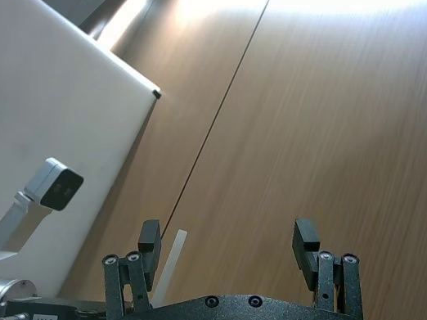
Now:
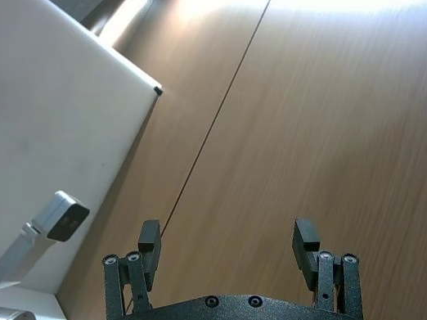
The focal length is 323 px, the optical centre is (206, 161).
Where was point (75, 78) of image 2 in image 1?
[74, 81]
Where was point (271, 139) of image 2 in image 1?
[270, 141]
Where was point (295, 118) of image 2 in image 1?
[294, 119]
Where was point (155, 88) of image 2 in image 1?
[154, 92]
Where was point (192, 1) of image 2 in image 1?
[190, 4]
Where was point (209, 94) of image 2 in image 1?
[208, 96]
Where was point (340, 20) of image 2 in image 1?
[338, 22]
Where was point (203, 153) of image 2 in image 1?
[202, 155]
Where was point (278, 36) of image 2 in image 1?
[276, 38]
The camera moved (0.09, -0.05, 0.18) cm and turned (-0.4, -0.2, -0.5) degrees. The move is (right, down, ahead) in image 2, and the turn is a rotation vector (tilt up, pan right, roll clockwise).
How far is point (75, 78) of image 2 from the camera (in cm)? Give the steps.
Same point in image 1: (74, 81)
Lens distortion: small
Without the rotation = (74, 81) rotated by (0.4, 0.2, 0.5) degrees = (76, 78)
Parallax in x = 76 - 75 = 1 px, too small to triangulate
Estimated depth ≈ 87.4 cm
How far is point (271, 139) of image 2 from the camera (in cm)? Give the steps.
Same point in image 1: (270, 141)
Lens distortion: small
Without the rotation = (270, 141) rotated by (0.4, 0.2, 0.5) degrees = (271, 139)
Parallax in x = 271 - 271 = 0 px, too small to triangulate
Estimated depth ≈ 56.6 cm
